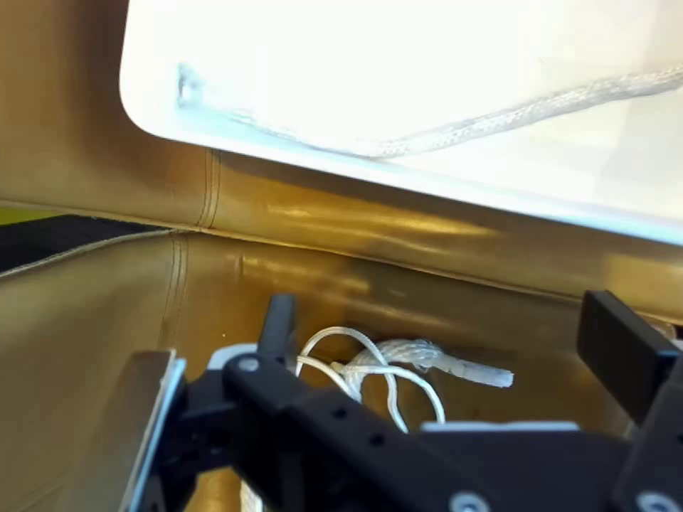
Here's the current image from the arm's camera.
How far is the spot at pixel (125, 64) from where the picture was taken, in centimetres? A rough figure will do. 27
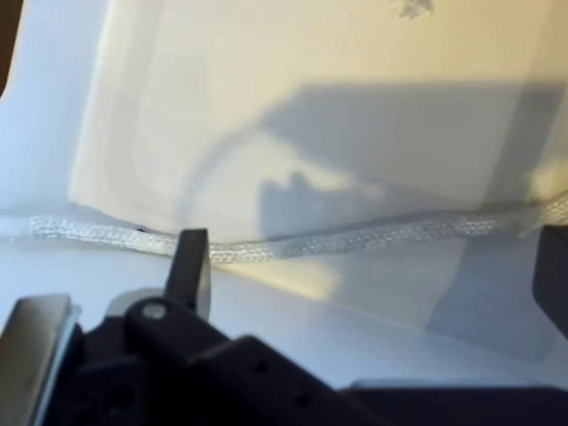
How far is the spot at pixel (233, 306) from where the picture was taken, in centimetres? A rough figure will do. 38
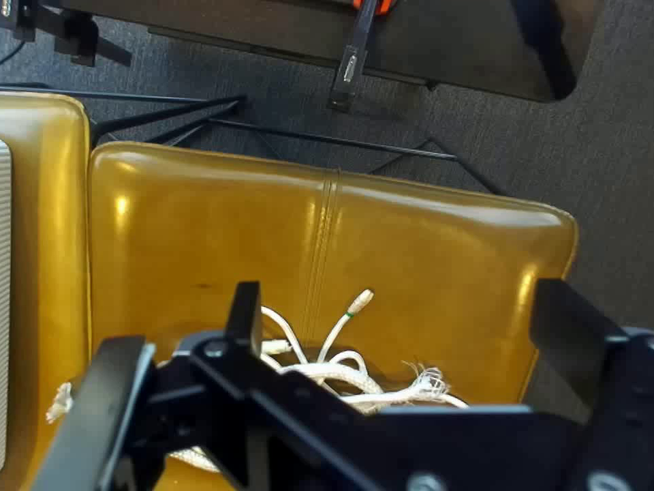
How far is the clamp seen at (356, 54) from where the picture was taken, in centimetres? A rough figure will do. 42
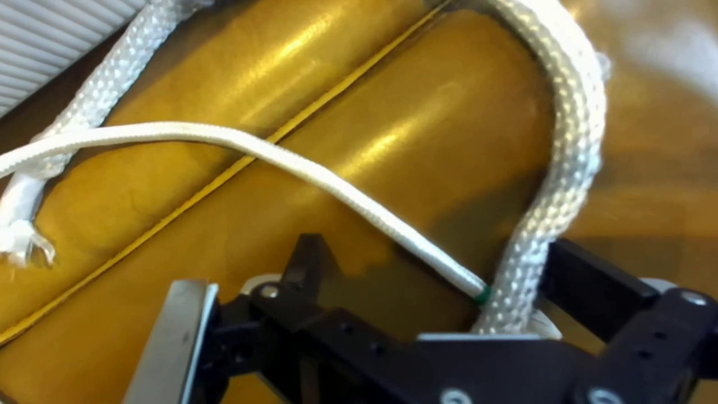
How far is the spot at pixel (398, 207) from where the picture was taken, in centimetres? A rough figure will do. 16
